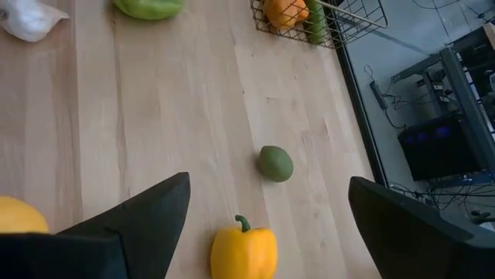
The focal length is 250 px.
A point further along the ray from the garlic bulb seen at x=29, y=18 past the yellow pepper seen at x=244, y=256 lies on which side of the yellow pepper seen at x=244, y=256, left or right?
Right
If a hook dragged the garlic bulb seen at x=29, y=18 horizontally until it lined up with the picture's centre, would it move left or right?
Right
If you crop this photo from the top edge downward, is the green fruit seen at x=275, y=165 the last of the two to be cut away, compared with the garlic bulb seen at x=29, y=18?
Yes
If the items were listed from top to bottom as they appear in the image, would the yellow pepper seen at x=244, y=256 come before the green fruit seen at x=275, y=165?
No
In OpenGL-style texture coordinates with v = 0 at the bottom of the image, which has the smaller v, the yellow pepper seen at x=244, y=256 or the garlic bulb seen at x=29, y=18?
The yellow pepper
